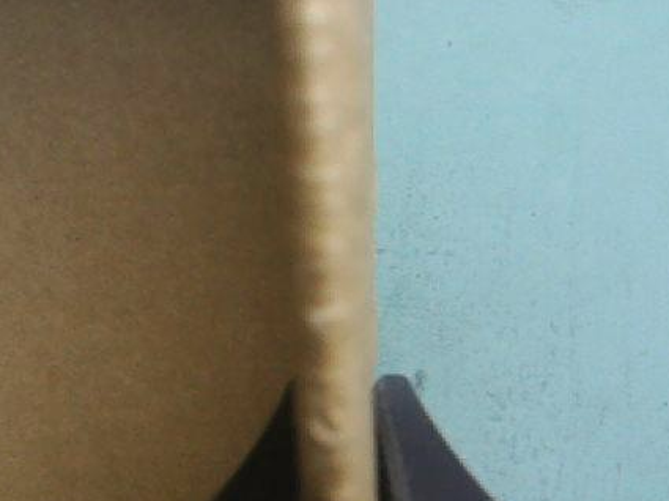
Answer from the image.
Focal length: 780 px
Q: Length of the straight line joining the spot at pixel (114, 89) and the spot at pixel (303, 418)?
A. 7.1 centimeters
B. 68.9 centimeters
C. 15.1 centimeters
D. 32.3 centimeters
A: A
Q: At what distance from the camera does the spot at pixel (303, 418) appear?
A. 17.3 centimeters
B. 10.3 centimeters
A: B
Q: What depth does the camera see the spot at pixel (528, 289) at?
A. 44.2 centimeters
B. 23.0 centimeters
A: A
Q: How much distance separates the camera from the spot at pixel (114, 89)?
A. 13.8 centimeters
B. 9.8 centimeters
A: A
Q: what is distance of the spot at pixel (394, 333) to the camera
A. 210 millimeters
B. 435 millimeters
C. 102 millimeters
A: B
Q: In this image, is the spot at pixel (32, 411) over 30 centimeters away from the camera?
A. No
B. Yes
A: A
